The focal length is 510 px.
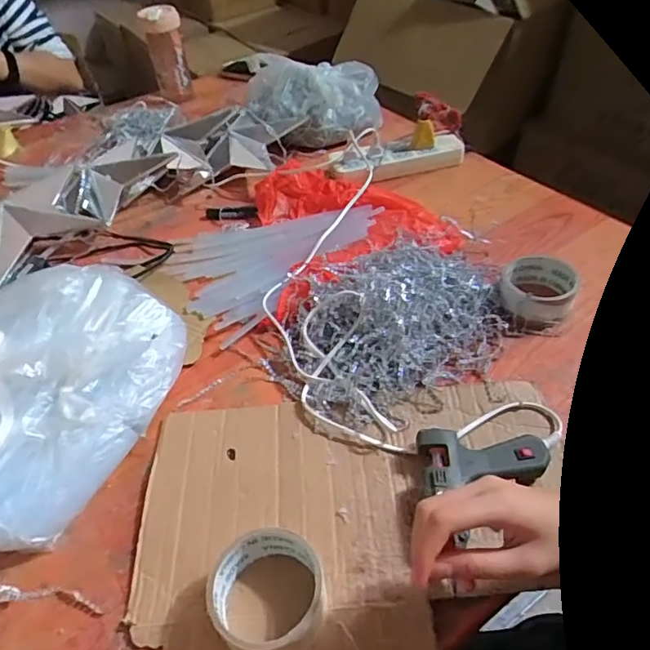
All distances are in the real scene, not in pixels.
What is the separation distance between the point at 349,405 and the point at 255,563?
17.0cm

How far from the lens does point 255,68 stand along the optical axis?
1159 millimetres

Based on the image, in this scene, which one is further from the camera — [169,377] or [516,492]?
[169,377]

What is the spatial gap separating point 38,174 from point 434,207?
72.2cm

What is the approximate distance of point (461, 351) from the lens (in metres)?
0.57

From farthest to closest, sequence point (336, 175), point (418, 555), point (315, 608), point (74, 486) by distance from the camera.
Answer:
point (336, 175)
point (74, 486)
point (315, 608)
point (418, 555)

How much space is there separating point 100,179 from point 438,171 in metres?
0.56

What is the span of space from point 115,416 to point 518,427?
38.6 cm

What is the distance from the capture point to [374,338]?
53.2 centimetres

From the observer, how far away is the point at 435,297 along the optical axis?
0.59m

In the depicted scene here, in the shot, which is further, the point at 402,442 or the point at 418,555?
the point at 402,442

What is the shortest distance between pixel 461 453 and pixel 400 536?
0.09 meters

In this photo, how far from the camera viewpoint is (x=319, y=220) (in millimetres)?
763

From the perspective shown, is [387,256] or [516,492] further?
[387,256]

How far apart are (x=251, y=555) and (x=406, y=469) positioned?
155 millimetres

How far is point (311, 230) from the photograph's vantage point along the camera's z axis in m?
0.75

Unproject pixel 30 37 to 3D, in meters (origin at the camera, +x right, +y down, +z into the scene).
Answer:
(-0.740, -0.723, 1.291)

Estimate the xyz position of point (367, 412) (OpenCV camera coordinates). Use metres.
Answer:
(0.042, 0.087, 0.510)

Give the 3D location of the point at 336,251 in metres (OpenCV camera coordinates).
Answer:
(0.015, -0.099, 0.697)

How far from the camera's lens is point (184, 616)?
39.1 cm

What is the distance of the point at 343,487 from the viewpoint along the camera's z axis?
463 millimetres

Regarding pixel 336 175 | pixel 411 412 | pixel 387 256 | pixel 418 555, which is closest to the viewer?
pixel 418 555

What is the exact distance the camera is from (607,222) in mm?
716
